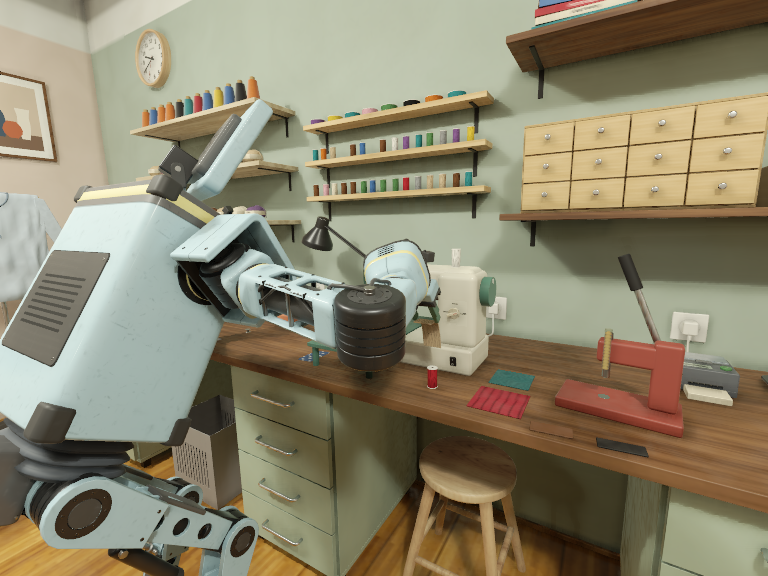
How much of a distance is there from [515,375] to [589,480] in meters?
0.655

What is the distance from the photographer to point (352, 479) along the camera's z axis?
1199 mm

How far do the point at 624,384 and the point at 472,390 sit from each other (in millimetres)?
396

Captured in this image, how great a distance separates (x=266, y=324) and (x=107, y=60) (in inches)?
90.91

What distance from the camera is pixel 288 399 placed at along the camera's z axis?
114.6cm

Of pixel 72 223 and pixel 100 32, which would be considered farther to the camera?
pixel 100 32

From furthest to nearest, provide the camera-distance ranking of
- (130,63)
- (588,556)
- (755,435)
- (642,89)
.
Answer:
(130,63), (588,556), (642,89), (755,435)

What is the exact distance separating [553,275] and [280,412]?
1.015 metres

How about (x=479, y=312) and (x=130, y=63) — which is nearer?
(x=479, y=312)

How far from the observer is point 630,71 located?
42.51 inches

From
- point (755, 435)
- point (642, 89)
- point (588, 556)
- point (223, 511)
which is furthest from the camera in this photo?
point (588, 556)

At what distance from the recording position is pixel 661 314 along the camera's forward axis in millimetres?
1133

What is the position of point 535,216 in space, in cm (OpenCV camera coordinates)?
(43.0, -20.3, 105.0)

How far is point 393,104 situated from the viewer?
4.594 feet

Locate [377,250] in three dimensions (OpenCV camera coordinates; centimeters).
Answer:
(-1.2, -6.9, 68.2)

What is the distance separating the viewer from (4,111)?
86.77 inches

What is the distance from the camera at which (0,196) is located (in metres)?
1.954

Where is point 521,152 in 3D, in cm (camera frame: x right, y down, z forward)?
(46.9, -46.2, 126.2)

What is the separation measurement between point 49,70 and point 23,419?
2897 mm

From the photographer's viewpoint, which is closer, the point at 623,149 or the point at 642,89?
the point at 623,149

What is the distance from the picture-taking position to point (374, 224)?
1604mm

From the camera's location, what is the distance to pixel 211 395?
2.101 metres

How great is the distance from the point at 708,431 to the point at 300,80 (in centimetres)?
186.2
